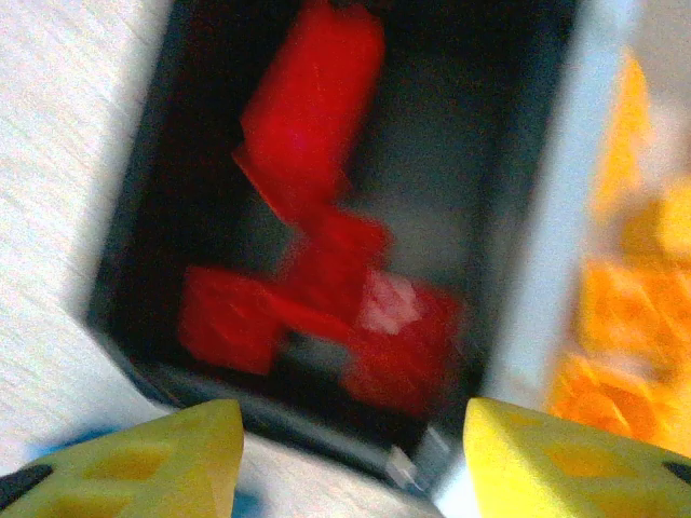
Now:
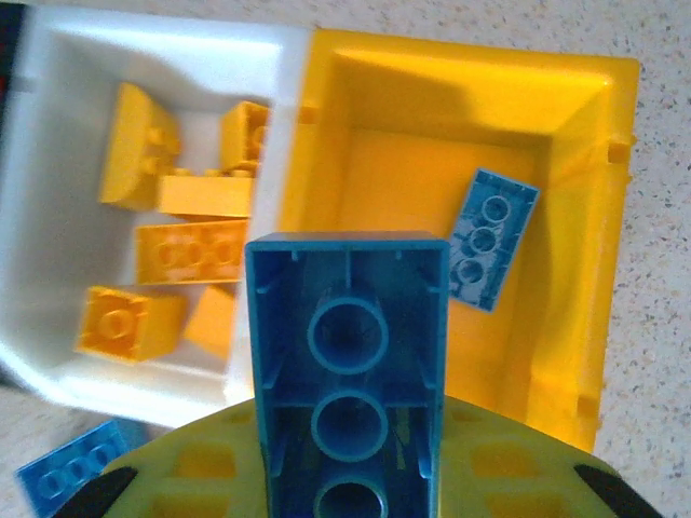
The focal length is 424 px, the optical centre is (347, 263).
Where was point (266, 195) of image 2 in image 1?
out of view
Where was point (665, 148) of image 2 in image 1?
out of view
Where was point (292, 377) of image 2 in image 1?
moved
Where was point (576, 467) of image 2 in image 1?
on the gripper
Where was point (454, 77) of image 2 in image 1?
out of view
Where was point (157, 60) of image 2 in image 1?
out of view
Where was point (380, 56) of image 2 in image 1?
out of view
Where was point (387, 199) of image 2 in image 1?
out of view
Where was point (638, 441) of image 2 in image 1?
out of view
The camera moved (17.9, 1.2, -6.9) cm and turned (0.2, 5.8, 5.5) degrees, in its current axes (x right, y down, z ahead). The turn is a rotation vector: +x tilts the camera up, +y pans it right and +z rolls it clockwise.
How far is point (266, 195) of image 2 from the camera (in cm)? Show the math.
In image 1: out of view, so can't triangulate
Depth ≈ 15.8 cm
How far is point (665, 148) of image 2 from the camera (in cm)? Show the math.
In image 1: out of view, so can't triangulate
Depth ≈ 21.7 cm
